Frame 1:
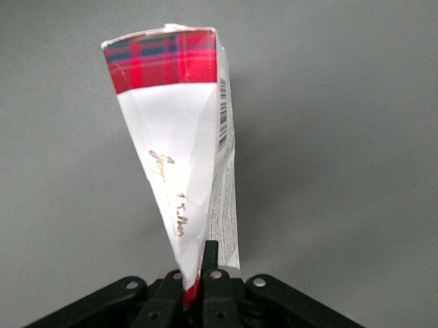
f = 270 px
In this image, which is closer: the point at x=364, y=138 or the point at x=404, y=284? It looks like the point at x=364, y=138 is nearer.
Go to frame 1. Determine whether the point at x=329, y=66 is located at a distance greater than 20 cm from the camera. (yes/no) Yes
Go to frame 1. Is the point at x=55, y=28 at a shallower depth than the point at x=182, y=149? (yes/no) No
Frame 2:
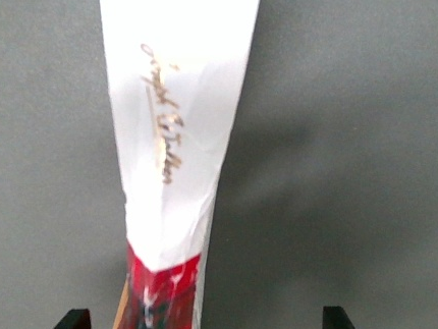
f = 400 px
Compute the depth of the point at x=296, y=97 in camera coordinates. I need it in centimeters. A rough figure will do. The point at x=296, y=97 sits about 20 cm away.
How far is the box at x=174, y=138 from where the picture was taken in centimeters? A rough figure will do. Close to 10 cm.
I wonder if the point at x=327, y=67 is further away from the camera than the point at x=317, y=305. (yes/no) No
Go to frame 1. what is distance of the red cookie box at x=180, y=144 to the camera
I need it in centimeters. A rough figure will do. I'd estimate 10 cm.
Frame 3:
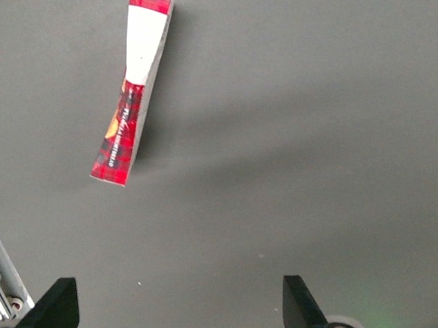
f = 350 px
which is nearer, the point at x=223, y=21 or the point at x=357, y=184 Looks like the point at x=223, y=21.
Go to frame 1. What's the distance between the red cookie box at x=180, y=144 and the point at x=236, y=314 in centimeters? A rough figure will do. Estimated: 6 cm.
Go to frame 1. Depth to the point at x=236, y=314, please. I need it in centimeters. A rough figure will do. Roughly 9 cm.
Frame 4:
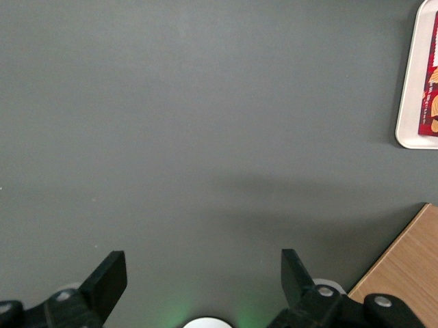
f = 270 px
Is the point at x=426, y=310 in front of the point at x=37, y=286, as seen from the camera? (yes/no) Yes
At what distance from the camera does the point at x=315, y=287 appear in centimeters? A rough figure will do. About 11 cm.
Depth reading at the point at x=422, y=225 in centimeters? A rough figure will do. Around 52 cm.
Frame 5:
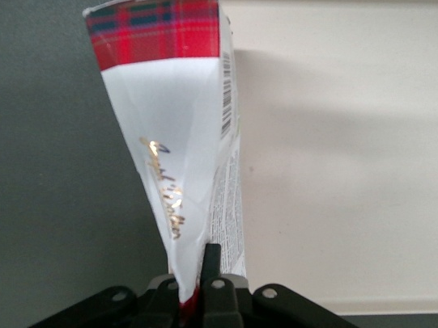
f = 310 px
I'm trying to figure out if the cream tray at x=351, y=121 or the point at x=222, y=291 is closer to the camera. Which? The nearer one is the point at x=222, y=291.
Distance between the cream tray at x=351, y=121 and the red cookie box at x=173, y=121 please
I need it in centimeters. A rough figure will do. About 19 cm, straight-line.
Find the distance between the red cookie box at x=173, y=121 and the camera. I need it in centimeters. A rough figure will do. Close to 10 cm.
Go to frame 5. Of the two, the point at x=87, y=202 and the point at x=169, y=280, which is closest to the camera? the point at x=169, y=280
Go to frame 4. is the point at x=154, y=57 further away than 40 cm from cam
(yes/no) Yes
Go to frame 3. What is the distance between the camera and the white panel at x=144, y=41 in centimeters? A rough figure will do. Maybe 35 cm.
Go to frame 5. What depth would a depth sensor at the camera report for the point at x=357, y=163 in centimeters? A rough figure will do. Its depth is about 26 cm.
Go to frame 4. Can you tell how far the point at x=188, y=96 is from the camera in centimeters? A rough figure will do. 51 cm from the camera.
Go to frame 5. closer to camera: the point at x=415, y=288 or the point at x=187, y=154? The point at x=187, y=154 sits closer.
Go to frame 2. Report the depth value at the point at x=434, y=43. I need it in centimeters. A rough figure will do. Its depth is about 19 cm.
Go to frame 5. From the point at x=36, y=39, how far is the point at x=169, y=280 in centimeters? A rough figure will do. Just about 20 cm.
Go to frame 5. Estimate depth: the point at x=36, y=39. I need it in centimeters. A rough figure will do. About 22 cm from the camera.
